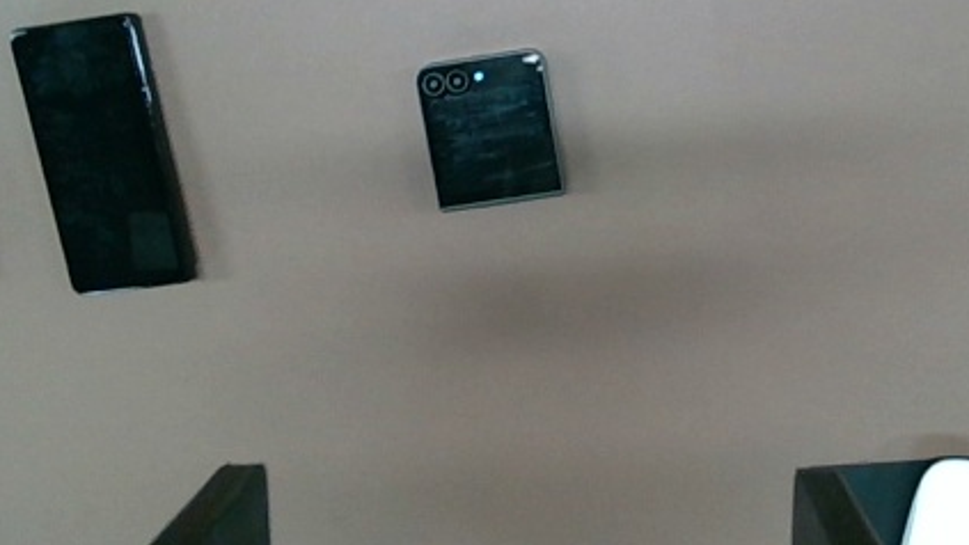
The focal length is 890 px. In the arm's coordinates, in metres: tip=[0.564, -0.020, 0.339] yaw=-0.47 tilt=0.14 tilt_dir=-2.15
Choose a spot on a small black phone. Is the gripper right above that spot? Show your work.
Small black phone: pixel (486, 104)
Spot straight below the gripper: (580, 122)
Gap right in the picture ≈ -0.052 m
Gap up in the picture ≈ 0.013 m
Picture right, in the arm's axes = (cos(yaw), sin(yaw)) = (cos(-0.47), sin(-0.47)) = (0.892, -0.453)
Picture up, in the arm's axes = (-sin(yaw), cos(yaw)) = (0.453, 0.892)
Move = gap right * picture right + gap up * picture up = -0.052 * (0.892, -0.453) + 0.013 * (0.453, 0.892) = (-0.040, 0.035) m
Goal = tip + move = (0.564, -0.020) + (-0.040, 0.035) = (0.524, 0.015) m
Length of the move = sqrt((-0.040)^2 + 0.035^2) = 0.053 m
Lined up (within 0.02 m)? 0.053 >= 0.02, so no
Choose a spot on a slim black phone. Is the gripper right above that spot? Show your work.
Slim black phone: pixel (85, 69)
Spot straight below the gripper: (580, 122)
Gap right in the picture ≈ -0.278 m
Gap up in the picture ≈ 0.036 m
Picture right, in the arm's axes = (cos(yaw), sin(yaw)) = (cos(-0.47), sin(-0.47)) = (0.892, -0.453)
Picture up, in the arm's axes = (-sin(yaw), cos(yaw)) = (0.453, 0.892)
Move = gap right * picture right + gap up * picture up = -0.278 * (0.892, -0.453) + 0.036 * (0.453, 0.892) = (-0.232, 0.158) m
Goal = tip + move = (0.564, -0.020) + (-0.232, 0.158) = (0.332, 0.138) m
Length of the move = sqrt((-0.232)^2 + 0.158^2) = 0.281 m
Lined up (within 0.02 m)? 0.281 >= 0.02, so no
